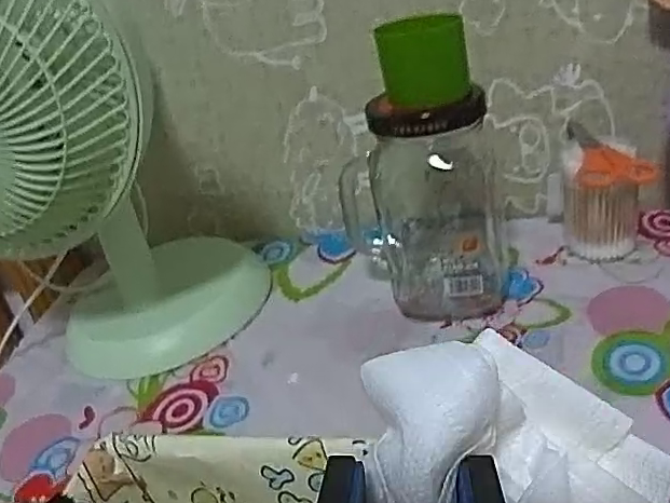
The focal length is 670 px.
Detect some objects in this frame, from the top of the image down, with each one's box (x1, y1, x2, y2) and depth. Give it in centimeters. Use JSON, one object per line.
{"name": "glass mason jar mug", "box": [339, 84, 506, 322], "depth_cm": 38.3}
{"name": "toothpick container", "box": [563, 142, 640, 261], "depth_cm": 44.2}

